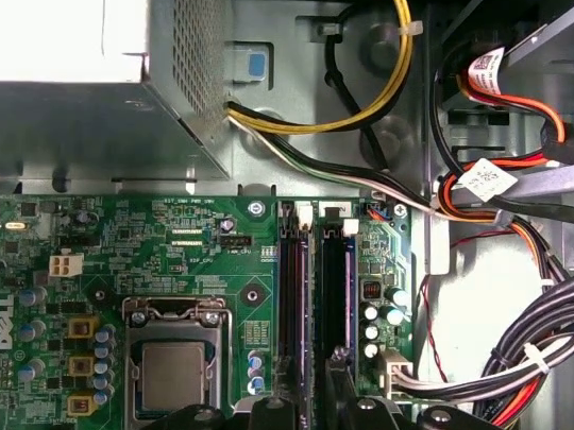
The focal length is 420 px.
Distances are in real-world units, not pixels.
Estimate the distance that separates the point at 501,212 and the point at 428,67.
Roughly 9.0 cm
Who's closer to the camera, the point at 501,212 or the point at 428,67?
The point at 501,212
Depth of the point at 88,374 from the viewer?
Roughly 19.9 cm
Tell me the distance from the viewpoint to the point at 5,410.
Roughly 20.4 cm
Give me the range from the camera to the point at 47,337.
Roughly 20.6 cm
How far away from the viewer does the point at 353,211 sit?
Roughly 21.4 cm
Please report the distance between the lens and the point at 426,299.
Roughly 21.8 cm
